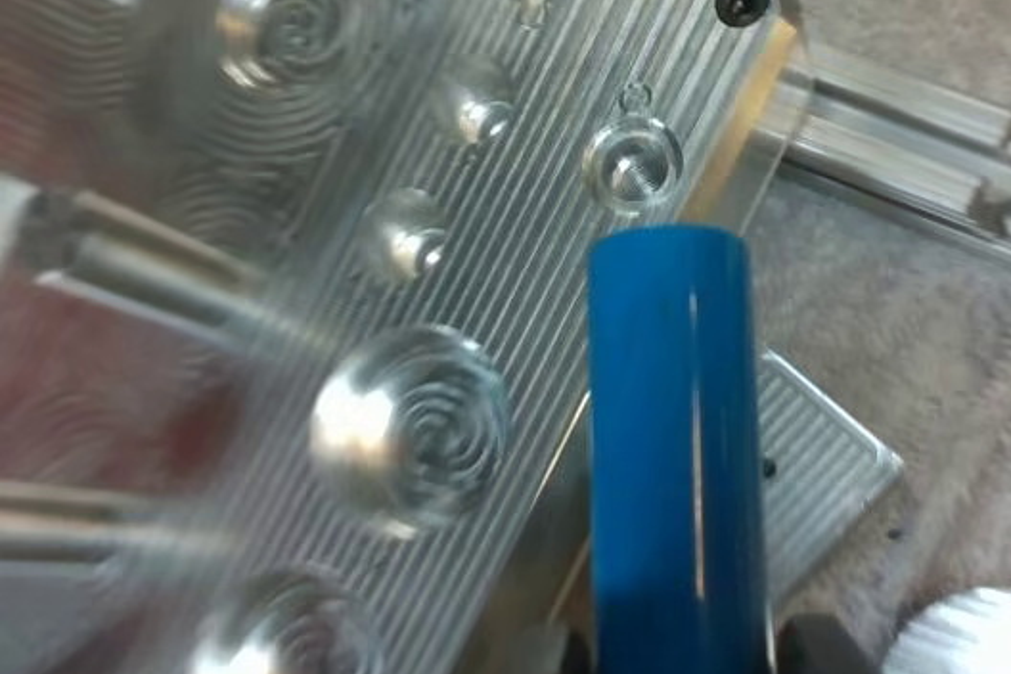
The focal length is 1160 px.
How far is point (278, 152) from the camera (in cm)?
23.9
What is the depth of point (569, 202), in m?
0.22
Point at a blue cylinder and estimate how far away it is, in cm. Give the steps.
Location: (674, 447)
Opposite edges: (590, 514), (760, 504)
Apparent size = sqrt((760 - 590)^2 + (514 - 504)^2) = 170 px
Actual size ≈ 1.4 cm
Depth = focal length * actual size / apparent size = 1160 * 1.4 / 170 = 9.6 cm
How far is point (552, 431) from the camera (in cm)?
21.8
